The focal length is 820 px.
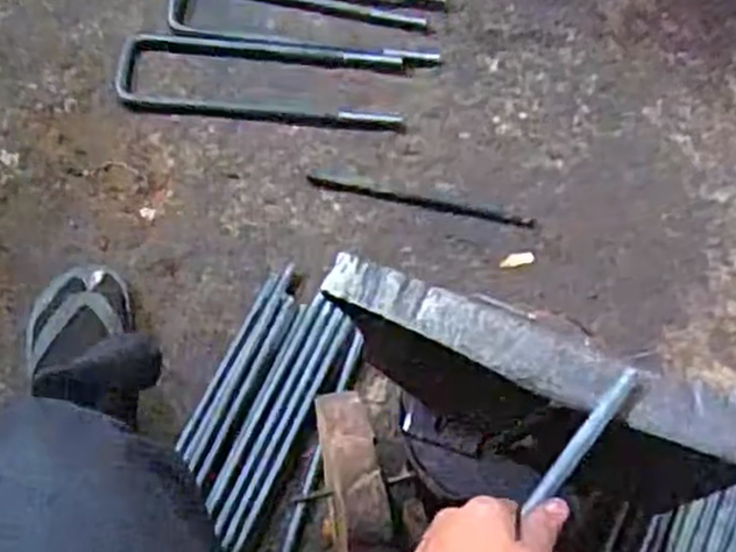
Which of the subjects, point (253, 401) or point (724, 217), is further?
point (724, 217)

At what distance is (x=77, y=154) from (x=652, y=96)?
0.765 meters

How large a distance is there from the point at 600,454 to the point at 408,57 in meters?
0.571

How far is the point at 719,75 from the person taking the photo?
1160 mm

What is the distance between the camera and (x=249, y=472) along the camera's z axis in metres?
0.836

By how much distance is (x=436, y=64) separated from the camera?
110.3cm

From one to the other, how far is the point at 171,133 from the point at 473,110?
1.277 feet

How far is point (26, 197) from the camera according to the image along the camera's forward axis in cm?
96.1

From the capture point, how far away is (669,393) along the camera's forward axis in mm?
545

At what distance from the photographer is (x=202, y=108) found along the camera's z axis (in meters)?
1.039

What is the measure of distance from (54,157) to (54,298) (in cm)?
21.5

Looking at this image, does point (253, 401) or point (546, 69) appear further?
point (546, 69)

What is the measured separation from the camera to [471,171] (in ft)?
3.395

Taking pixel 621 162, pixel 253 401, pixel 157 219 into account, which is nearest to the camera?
pixel 253 401

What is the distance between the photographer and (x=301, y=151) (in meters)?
1.019

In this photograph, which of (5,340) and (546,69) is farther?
(546,69)

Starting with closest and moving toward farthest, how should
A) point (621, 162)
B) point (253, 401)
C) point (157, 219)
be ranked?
point (253, 401)
point (157, 219)
point (621, 162)

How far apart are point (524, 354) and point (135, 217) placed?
57.8 centimetres

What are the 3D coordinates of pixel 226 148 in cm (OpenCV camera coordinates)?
(-17.6, -15.8, 100.9)

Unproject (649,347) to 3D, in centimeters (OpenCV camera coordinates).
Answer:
(31.6, 8.1, 94.1)

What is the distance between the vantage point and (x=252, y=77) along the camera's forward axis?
1.073 meters

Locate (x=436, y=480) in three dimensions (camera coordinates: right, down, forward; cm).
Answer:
(5.8, 17.4, 70.1)

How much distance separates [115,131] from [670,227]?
2.289 ft
